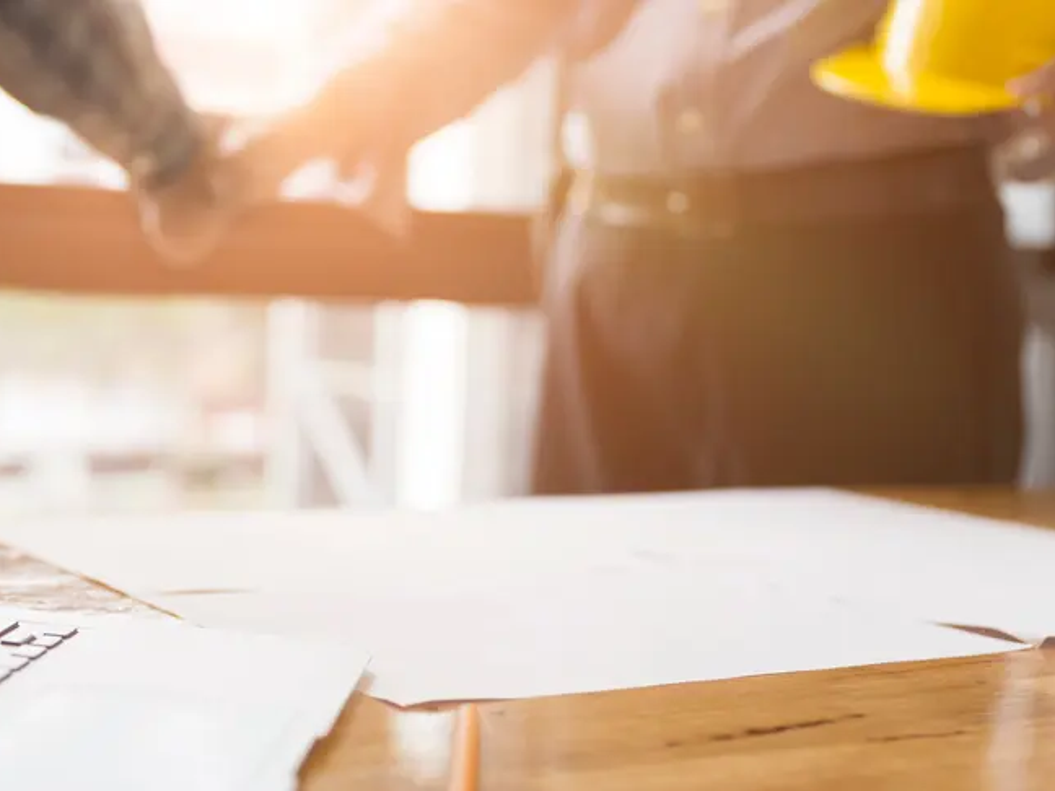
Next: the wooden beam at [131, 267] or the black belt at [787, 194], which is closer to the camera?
black belt

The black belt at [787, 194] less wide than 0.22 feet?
Yes.

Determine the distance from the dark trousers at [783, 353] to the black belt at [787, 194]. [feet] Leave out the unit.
0.5

